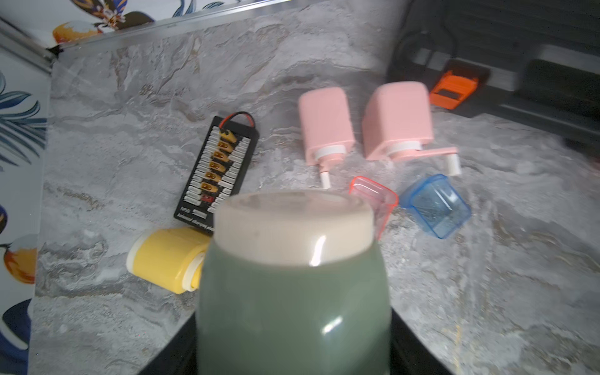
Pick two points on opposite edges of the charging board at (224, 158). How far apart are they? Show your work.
Real size ~ 16.7 cm
Edge pixels: (195, 227), (244, 112)
Size in pixels = sqrt((244 - 195)**2 + (227 - 112)**2) = 125 px
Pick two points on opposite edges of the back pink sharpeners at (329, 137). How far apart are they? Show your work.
Real size ~ 5.1 cm
Edge pixels: (304, 141), (353, 134)
Size in pixels = sqrt((353 - 304)**2 + (141 - 134)**2) = 49 px
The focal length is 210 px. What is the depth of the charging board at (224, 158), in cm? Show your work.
Depth = focal length * real size / size in pixels = 210 * 16.7 / 125 = 28.1 cm
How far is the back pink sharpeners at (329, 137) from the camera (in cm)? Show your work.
Depth = focal length * real size / size in pixels = 210 * 5.1 / 49 = 21.9 cm
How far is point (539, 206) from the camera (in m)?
0.259
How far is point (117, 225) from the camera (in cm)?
29.9
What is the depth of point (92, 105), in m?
0.340
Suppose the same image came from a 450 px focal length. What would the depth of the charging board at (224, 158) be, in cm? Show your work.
Depth = focal length * real size / size in pixels = 450 * 16.7 / 125 = 60.1 cm
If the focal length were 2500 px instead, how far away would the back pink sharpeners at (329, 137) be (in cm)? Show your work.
Depth = focal length * real size / size in pixels = 2500 * 5.1 / 49 = 260.2 cm
